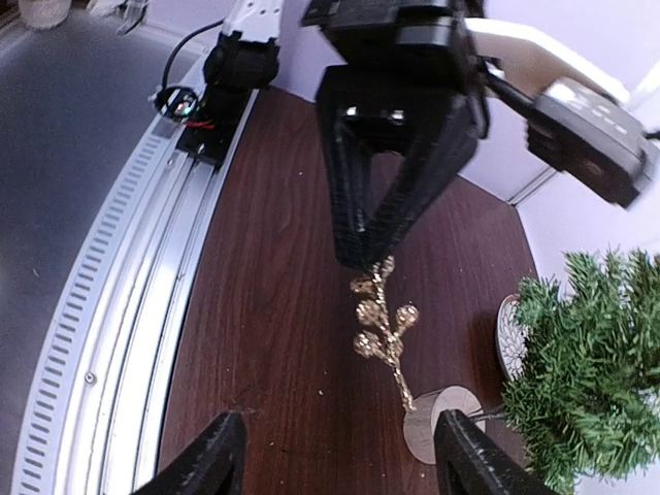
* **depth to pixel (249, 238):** 0.410 metres
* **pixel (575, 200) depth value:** 0.713 metres
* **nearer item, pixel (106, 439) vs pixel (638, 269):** Pixel (638, 269)
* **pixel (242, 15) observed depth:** 0.339 metres
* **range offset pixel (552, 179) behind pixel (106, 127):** 0.415 metres
